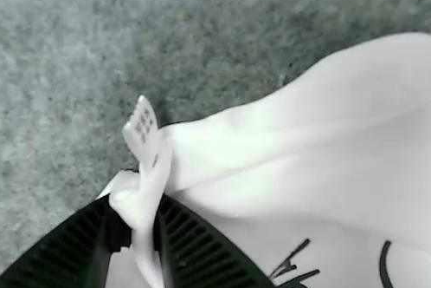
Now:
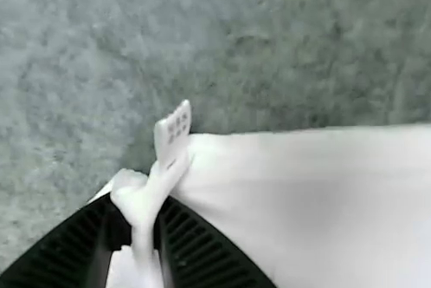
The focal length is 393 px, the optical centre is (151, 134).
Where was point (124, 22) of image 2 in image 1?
out of view
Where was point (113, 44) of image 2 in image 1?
out of view
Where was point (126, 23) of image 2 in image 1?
out of view
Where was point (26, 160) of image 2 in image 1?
out of view
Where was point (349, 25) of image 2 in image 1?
out of view
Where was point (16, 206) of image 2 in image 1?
out of view
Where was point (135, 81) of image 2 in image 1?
out of view
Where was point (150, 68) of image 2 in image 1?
out of view
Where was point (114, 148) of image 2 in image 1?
out of view
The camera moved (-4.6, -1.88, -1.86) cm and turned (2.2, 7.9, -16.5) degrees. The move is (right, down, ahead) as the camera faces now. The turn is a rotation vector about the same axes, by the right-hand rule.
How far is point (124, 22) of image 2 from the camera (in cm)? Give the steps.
Match in image 1: out of view, so can't triangulate
Depth ≈ 11.0 cm
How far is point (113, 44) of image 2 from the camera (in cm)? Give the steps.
Match in image 1: out of view, so can't triangulate
Depth ≈ 11.2 cm
